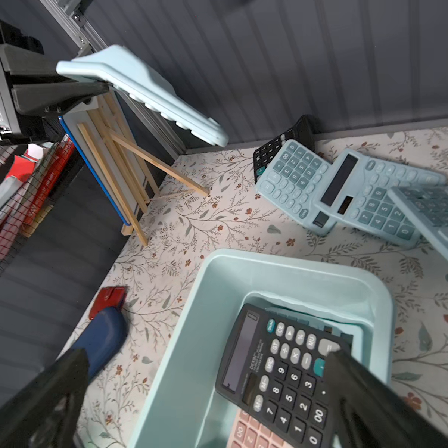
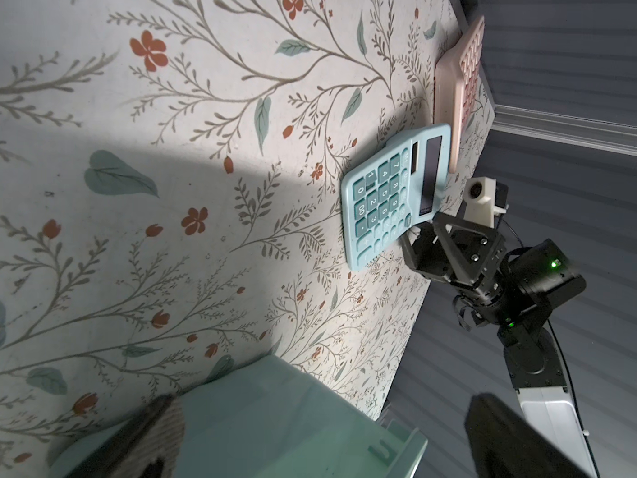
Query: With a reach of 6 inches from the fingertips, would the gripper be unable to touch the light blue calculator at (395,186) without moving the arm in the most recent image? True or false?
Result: true
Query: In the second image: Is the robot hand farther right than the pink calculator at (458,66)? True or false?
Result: false
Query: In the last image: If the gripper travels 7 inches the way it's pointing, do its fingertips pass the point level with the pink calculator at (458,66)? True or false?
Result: false
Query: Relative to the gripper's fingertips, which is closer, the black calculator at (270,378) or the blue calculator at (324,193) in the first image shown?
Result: black calculator
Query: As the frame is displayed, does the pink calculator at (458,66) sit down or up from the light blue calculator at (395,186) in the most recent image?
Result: up
